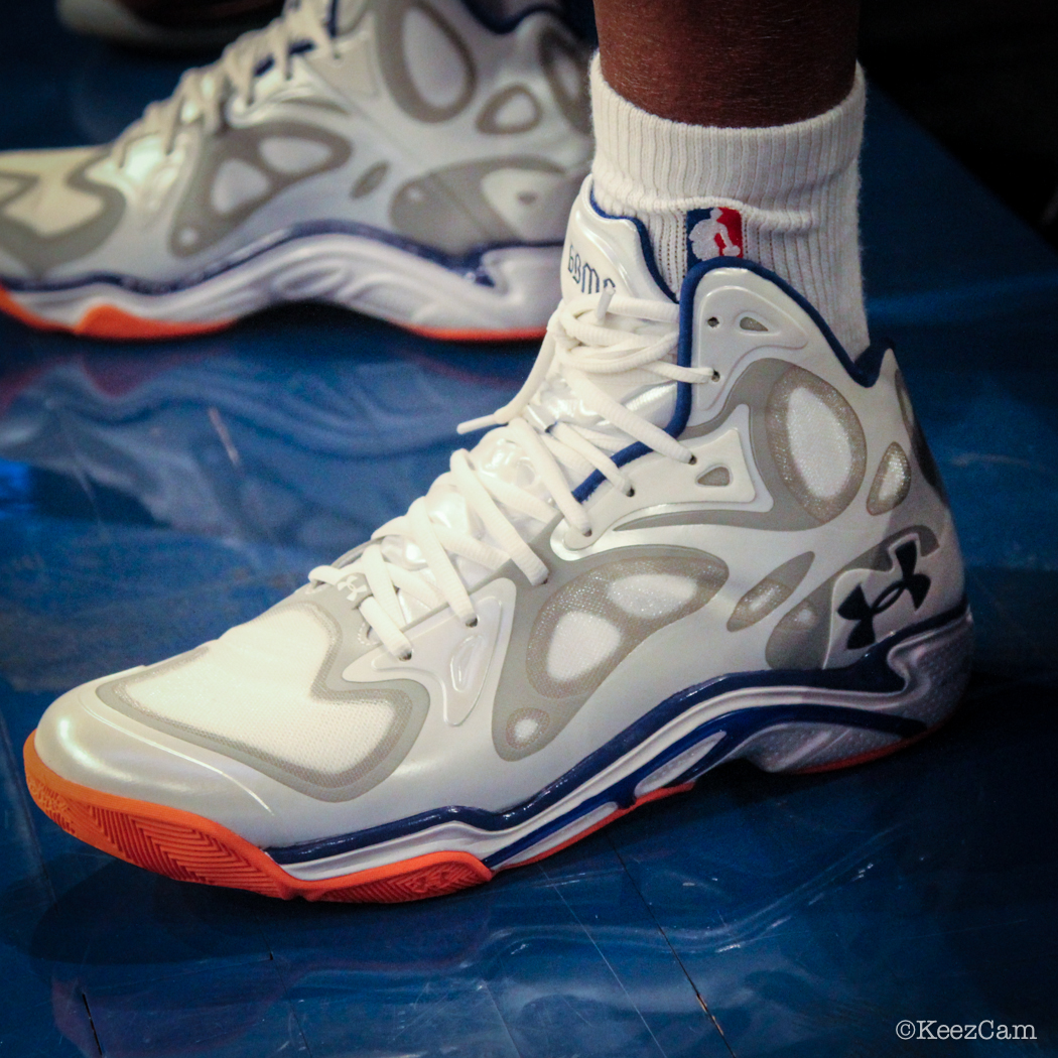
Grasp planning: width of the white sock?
8.9 centimetres

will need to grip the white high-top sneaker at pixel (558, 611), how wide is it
12.7 centimetres

